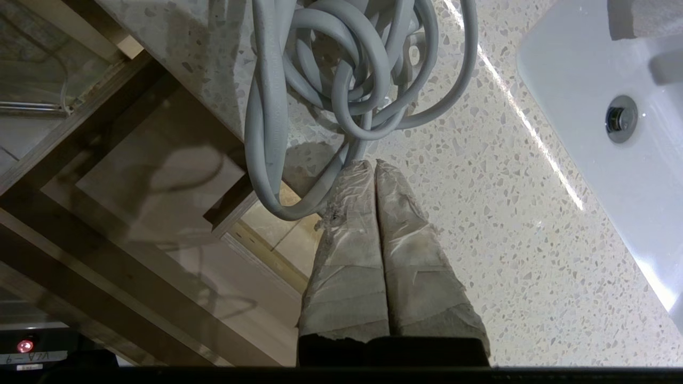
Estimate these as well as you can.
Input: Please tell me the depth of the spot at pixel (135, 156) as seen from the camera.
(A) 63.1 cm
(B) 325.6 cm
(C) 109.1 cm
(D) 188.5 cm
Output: A
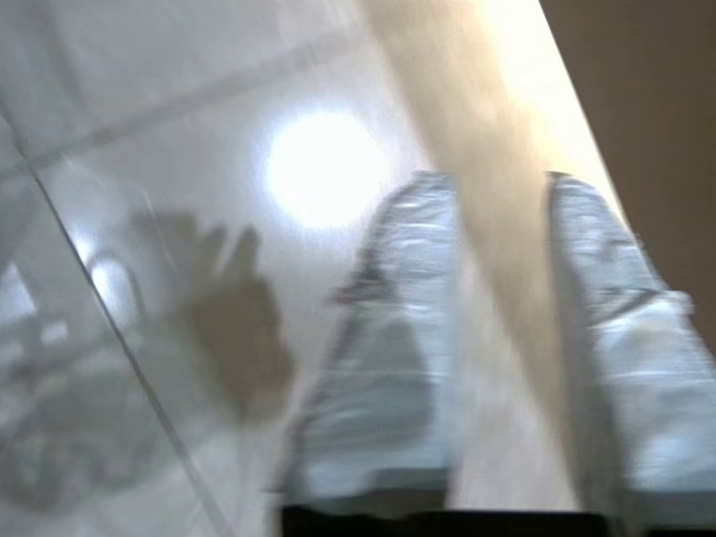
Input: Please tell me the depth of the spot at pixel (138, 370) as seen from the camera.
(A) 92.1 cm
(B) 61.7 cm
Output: B
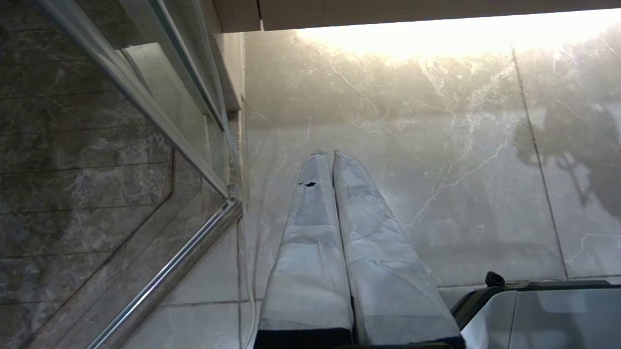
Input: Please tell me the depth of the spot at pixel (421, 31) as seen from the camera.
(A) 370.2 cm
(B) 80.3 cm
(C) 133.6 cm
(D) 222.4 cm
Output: B
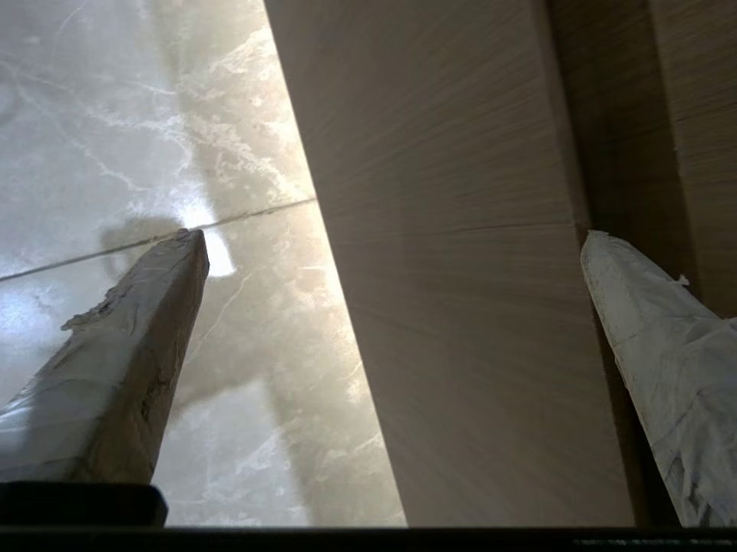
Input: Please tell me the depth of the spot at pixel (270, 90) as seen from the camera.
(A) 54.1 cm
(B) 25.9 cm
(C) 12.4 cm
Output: A
